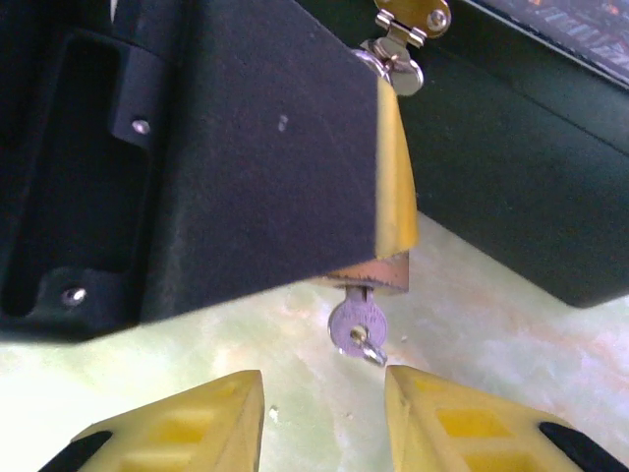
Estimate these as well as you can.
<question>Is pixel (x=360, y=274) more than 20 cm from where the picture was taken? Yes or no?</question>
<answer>no</answer>
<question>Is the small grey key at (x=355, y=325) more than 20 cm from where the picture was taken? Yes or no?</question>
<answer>no</answer>
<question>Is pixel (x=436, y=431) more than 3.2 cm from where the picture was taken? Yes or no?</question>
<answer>yes</answer>
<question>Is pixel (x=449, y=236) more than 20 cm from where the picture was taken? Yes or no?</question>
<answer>no</answer>
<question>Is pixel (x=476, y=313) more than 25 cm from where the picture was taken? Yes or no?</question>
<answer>no</answer>
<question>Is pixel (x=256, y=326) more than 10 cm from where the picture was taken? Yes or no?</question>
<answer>yes</answer>
